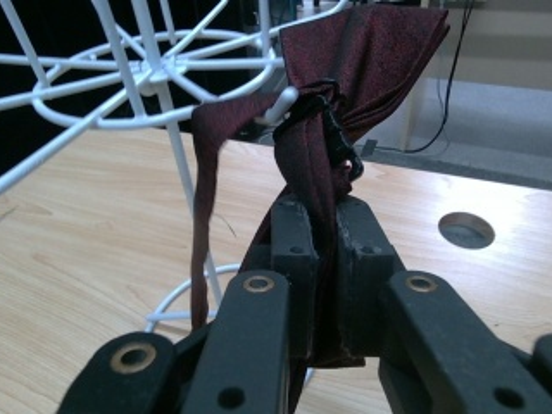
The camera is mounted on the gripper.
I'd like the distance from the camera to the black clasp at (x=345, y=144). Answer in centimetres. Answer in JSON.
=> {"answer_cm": 10.2}
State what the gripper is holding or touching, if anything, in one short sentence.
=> The gripper is holding a piece of dark red fabric between its jaws.
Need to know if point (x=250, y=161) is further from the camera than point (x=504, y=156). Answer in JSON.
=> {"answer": false}
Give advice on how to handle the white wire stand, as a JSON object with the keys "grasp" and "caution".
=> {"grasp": "Hold it by one of its thin rods or its central post", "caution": "Move it slowly so it doesn't tip or snag on anything nearby"}
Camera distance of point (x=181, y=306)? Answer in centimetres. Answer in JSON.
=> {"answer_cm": 30.8}
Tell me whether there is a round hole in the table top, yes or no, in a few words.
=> Yes, there is one.
